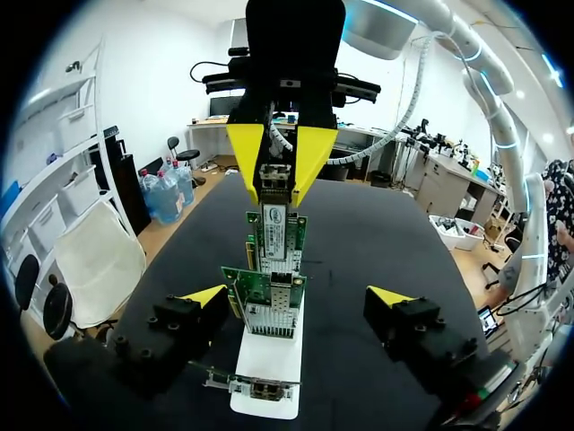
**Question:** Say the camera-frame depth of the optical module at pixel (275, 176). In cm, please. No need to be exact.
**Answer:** 12 cm.

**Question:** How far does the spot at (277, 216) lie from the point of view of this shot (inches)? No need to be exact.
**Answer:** 5 in.

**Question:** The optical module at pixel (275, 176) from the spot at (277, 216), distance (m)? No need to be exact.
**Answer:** 0.03 m.

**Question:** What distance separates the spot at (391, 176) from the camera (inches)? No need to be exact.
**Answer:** 94 in.

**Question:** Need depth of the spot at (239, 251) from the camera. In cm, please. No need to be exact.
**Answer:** 35 cm.

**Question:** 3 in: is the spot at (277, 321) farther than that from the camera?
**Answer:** Yes.

